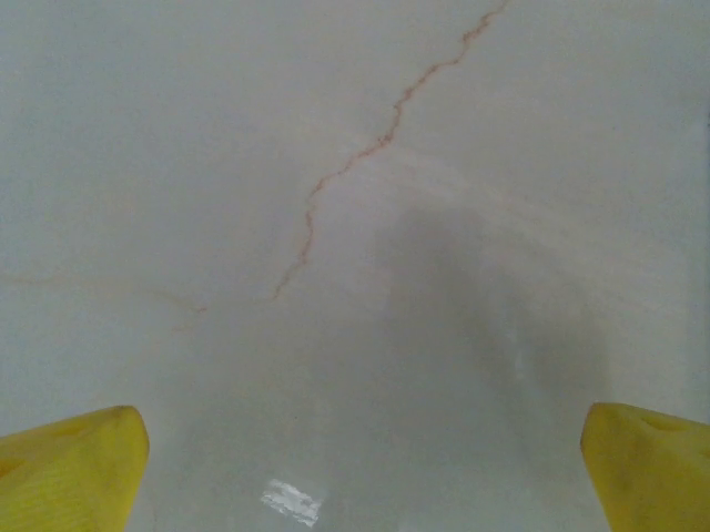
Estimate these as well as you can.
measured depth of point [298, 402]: 4.8 inches
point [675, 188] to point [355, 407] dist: 3.9 inches
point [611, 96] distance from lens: 4.2 inches
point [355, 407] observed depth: 4.7 inches
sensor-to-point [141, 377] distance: 5.1 inches
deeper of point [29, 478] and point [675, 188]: Point [675, 188]
